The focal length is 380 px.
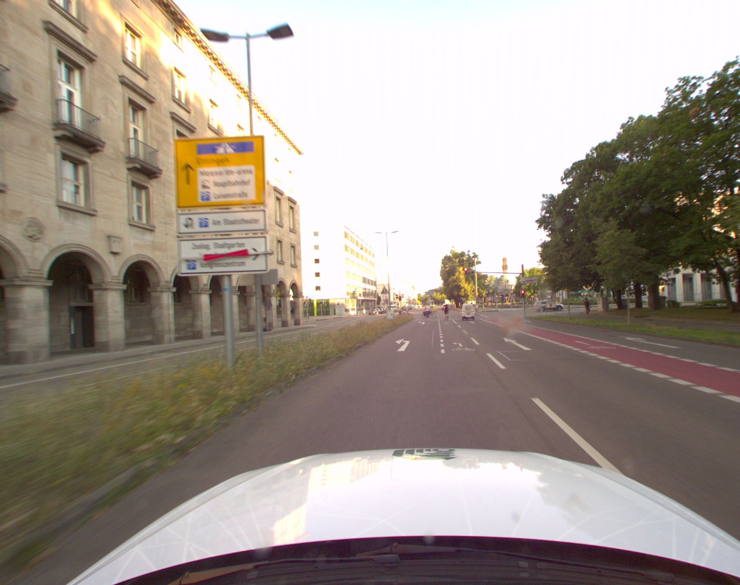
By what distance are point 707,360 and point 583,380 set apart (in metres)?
4.77

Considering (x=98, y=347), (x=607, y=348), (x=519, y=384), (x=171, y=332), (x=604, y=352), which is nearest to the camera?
(x=519, y=384)

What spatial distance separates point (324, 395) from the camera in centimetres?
681

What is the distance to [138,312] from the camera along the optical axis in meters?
26.8

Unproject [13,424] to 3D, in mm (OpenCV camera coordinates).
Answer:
(-3228, 1207, 3960)

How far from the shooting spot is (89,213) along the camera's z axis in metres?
19.4

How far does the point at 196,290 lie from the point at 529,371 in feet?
79.3

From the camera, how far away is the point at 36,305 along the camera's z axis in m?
16.9

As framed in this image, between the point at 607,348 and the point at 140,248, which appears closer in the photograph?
the point at 607,348

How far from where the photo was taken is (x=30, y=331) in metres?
16.6

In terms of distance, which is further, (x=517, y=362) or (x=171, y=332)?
(x=171, y=332)

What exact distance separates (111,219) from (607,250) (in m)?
26.2

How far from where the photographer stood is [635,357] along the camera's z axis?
31.9 ft

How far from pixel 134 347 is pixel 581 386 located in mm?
23025

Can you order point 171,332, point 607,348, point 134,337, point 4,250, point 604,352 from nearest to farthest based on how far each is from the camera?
point 604,352
point 607,348
point 4,250
point 171,332
point 134,337

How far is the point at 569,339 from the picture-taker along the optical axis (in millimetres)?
14944

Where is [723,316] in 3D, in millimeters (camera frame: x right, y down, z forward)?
(20625, 1344, 19658)

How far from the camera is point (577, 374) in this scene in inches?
306

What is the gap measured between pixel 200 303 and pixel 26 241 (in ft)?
36.2

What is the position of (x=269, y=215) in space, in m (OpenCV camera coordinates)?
(-2.06, -1.61, 8.57)

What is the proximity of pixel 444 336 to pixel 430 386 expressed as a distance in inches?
466

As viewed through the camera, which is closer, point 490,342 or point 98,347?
point 490,342

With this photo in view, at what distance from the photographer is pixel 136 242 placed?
22.1 m
